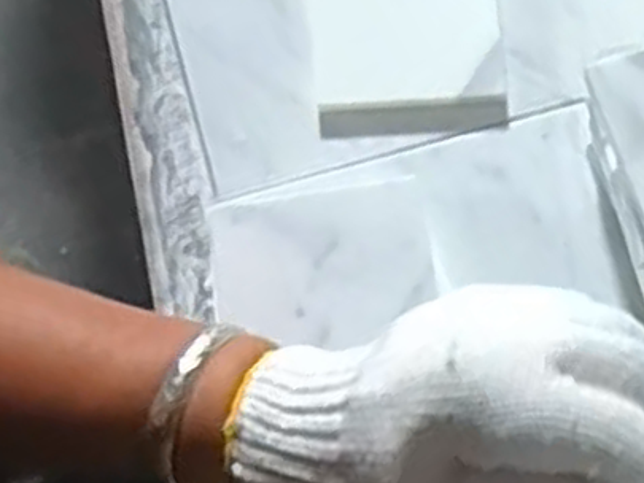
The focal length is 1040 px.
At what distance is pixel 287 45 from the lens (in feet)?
1.876

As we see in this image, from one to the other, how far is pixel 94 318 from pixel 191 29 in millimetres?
266

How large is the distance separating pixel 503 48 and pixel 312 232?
0.155 meters

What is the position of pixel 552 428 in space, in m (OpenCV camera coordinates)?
(0.062, 0.050, 0.276)

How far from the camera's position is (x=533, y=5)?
1.860 ft

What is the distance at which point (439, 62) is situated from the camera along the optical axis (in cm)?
55.6

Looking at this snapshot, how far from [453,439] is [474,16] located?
329 millimetres

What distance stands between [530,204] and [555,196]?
14 mm

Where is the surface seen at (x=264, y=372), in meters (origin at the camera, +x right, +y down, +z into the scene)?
(-0.017, 0.042, 0.345)

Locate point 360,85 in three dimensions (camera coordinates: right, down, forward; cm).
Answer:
(2.2, -8.5, 55.8)

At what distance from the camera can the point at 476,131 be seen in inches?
21.62

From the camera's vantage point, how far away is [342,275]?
500 mm

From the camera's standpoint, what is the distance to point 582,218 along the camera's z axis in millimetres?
524

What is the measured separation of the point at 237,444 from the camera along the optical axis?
1.091 feet

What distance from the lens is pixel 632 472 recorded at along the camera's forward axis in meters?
0.271

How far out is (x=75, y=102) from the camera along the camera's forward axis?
1.622 meters
